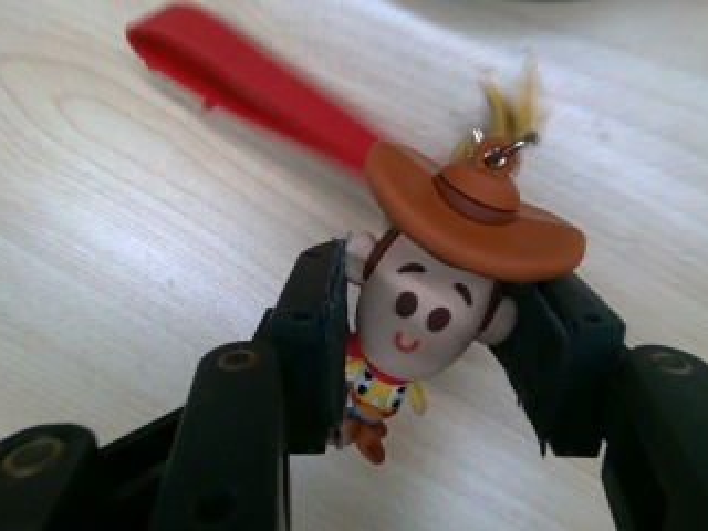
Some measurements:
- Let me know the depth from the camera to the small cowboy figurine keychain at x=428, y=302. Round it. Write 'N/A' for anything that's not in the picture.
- I'd say 9 centimeters.
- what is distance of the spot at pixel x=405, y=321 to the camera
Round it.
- Looks like 9 centimeters.
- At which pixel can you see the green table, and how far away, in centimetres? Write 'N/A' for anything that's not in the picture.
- N/A
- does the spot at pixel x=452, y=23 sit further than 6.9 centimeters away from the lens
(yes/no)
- Yes
